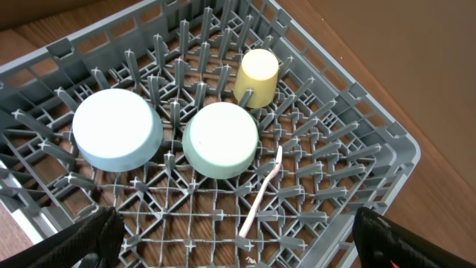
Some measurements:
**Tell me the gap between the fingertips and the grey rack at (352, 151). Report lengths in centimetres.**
45 centimeters.

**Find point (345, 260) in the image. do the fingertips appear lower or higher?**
Higher.

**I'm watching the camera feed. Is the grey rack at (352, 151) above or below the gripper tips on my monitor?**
Above.

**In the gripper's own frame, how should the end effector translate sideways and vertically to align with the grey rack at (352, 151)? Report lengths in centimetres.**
23 centimeters right, 17 centimeters down.

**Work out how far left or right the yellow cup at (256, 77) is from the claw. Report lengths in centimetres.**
3 centimeters right.

